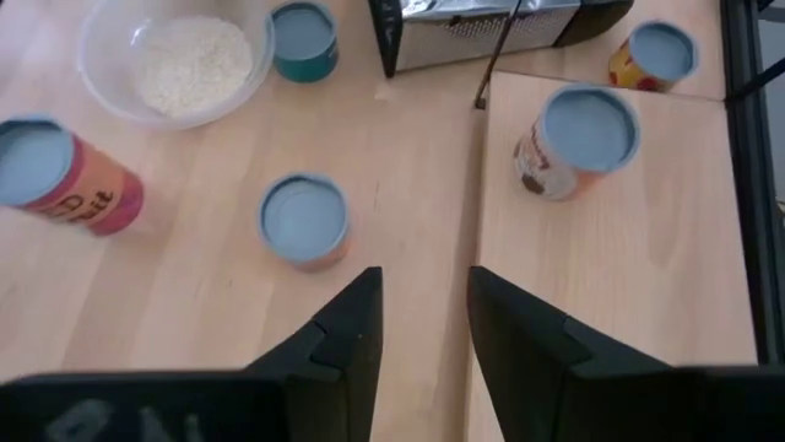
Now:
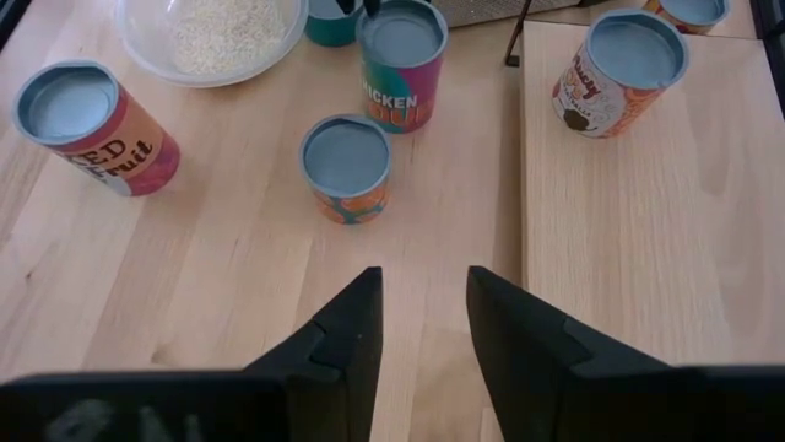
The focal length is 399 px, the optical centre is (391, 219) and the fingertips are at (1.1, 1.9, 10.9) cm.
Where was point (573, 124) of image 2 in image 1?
[531, 187]
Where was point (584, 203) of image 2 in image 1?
[535, 268]
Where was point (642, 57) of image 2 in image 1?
[595, 133]
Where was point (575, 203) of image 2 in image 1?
[527, 268]
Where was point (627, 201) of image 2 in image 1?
[576, 269]
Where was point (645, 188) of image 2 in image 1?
[595, 256]
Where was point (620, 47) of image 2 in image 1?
[576, 121]
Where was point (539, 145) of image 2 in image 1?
[497, 202]
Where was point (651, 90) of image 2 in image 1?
[600, 172]
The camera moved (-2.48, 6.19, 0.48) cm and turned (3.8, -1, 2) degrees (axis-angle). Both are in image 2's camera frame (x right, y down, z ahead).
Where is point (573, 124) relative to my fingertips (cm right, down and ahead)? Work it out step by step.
Match in image 1: (531, 187)
Lens distortion: small
With the camera's turn undone = (531, 187) rotated by (-3.8, 1, -2) degrees = (538, 208)
Parallax in y = 208 - 124 = 84 px
Pixels from centre = 208 - 219 = -11 px
Depth = (focal length × move down - pixels from centre × move ahead) / parallax = (399 × 6.19 - (-11) × 0.48) / 84 = (2469.81 - (-5.28)) / 84 = 2475.09 / 84 = 29.5 cm
Right of the camera = (x - centre x) × depth / focal length = (573 - 391) × 29.5 / 399 = 13.5 cm
Down from the camera = (y - centre y) × depth / focal length = (124 - 219) × 29.5 / 399 = -7.0 cm
Offset = (right, down, depth) - fingertips = (13.5, -7.0, 29.5) - (1.1, 1.9, 10.9) = (12.4, -8.9, 18.6) cm
Would the fingertips close on that exact spot? no
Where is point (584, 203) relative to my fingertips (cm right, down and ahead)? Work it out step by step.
Match in image 1: (535, 268)
Lens distortion: small
With the camera's turn undone = (535, 268) rotated by (-3.8, 1, -2) degrees = (547, 290)
Parallax in y = 290 - 203 = 87 px
Pixels from centre = 290 - 219 = 71 px
Depth = (focal length × move down - pixels from centre × move ahead) / parallax = (399 × 6.19 - 71 × 0.48) / 87 = (2469.81 - 34.08) / 87 = 2435.73 / 87 = 28.0 cm
Right of the camera = (x - centre x) × depth / focal length = (584 - 391) × 28.0 / 399 = 13.5 cm
Down from the camera = (y - centre y) × depth / focal length = (203 - 219) × 28.0 / 399 = -1.1 cm
Offset = (right, down, depth) - fingertips = (13.5, -1.1, 28.0) - (1.1, 1.9, 10.9) = (12.4, -3.0, 17.1) cm
Would the fingertips close on that exact spot? no
